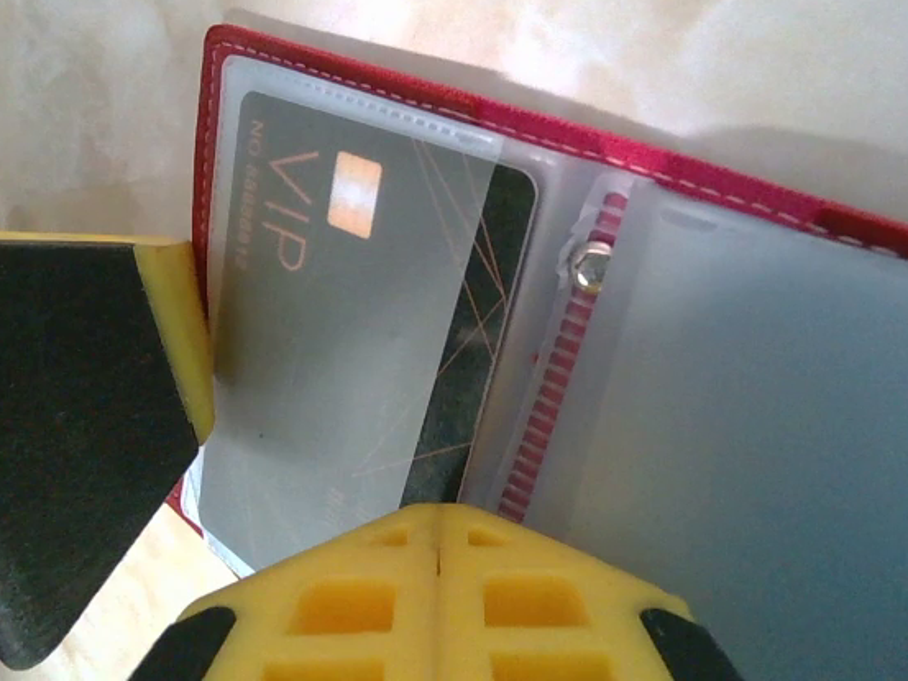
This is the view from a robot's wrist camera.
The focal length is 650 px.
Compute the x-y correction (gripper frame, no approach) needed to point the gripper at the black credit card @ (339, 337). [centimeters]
Shift 1.7 cm to the left and 2.0 cm up.
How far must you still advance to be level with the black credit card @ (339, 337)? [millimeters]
Roughly 24 mm.
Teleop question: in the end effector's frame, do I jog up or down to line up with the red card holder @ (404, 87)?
To aim directly at the red card holder @ (404, 87), the end effector must shift, in its own frame, up.
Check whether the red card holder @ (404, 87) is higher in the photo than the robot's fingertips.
Yes.
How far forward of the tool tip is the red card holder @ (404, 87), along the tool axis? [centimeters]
Still 3.0 cm.
